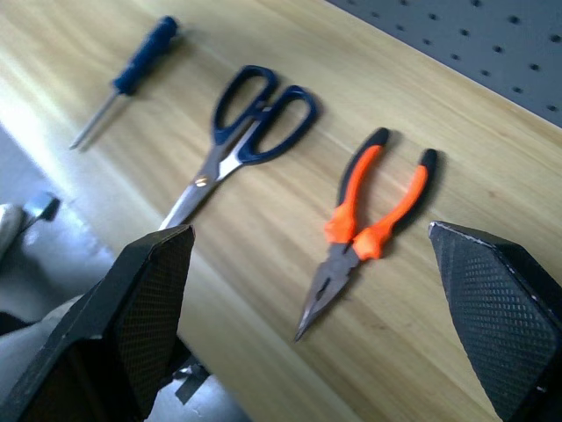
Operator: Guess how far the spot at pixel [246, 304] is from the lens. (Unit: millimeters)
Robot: 255 millimeters
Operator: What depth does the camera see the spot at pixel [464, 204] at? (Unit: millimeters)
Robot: 234 millimeters
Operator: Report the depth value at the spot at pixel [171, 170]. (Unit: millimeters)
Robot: 296 millimeters
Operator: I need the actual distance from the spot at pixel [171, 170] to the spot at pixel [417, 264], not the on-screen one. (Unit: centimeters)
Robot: 20.8 centimeters
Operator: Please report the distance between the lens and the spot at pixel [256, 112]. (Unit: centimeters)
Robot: 28.7 centimeters
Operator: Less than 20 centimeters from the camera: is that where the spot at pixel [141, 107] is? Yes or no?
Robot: no
